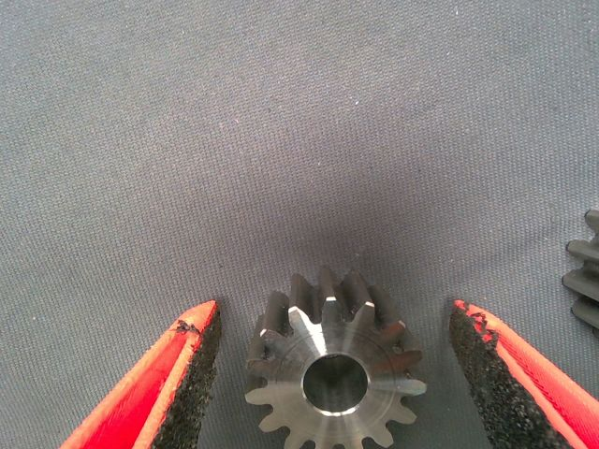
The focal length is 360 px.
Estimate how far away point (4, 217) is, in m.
0.099
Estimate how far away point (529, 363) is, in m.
0.067
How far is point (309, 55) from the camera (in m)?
0.094
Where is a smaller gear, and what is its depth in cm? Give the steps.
Pixel: (334, 375)
Edges: (248, 358), (419, 358)
Size in pixels = 419 - 248 = 171 px
Physical size: about 3.9 cm
Distance = focal length * physical size / size in pixels = 360 * 3.9 / 171 = 8.2 cm
